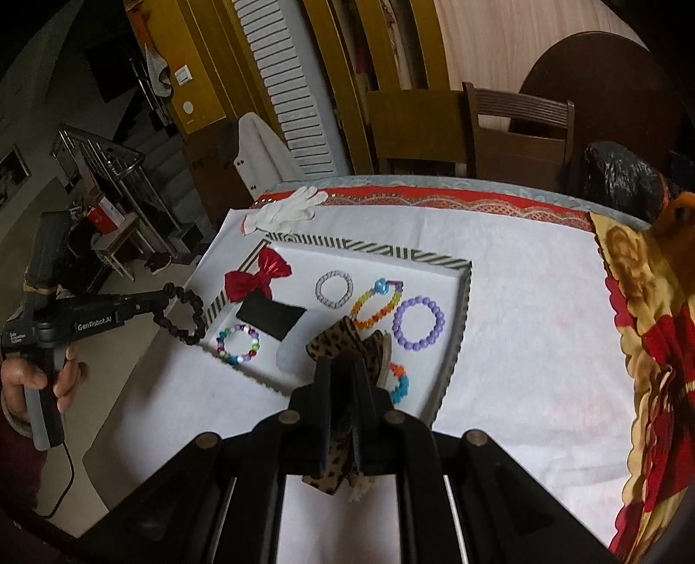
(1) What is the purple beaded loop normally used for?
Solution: Wearing on the wrist
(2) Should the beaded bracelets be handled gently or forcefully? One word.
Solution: Gently
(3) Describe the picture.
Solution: A hand-held gripper holds a black loop beside a white tray of colourful bracelets, a red bow and other accessories on a table covered in white.
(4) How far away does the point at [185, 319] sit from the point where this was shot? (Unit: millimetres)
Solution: 421 mm
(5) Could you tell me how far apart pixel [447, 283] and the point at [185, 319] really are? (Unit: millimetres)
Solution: 429 mm
